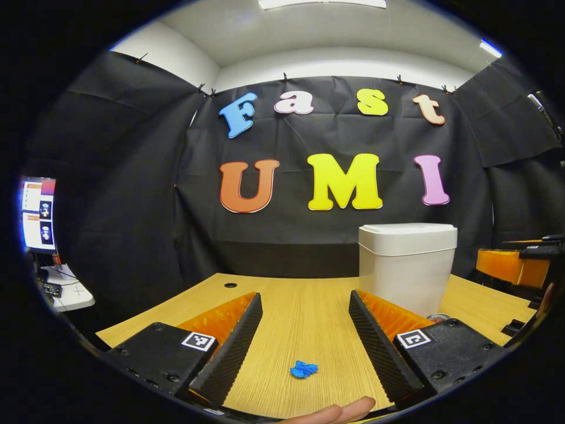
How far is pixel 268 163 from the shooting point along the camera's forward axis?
2.750 ft

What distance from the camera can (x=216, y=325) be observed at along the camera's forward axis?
0.091m

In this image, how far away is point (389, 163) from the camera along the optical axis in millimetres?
761

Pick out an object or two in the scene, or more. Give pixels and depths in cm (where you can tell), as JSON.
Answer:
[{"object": "small white side table", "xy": [66, 288]}, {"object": "wooden desk", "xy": [298, 306], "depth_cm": 47.7}, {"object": "small blue crumpled paper", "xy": [303, 369]}, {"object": "white garbage bin", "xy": [407, 265], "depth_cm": 25.3}, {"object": "monitor", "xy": [39, 213]}]

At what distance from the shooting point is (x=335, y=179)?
2.577 ft

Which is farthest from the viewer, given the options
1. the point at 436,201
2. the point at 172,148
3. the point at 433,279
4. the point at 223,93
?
the point at 223,93

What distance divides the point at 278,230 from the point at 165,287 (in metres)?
0.623

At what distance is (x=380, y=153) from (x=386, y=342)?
91.2cm

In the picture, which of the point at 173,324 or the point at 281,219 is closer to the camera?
the point at 173,324

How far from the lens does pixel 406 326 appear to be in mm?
71

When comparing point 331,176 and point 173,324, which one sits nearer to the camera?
point 173,324

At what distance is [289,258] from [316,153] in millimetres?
541

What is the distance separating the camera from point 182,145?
0.836 metres

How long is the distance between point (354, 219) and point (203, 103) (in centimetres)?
112.5

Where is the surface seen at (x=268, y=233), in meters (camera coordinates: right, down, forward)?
(-0.060, 0.103, 0.790)

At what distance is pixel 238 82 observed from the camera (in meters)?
0.914

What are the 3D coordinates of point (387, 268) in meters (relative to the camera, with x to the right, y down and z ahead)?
(0.173, 0.109, 0.266)

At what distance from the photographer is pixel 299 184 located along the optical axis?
0.808m
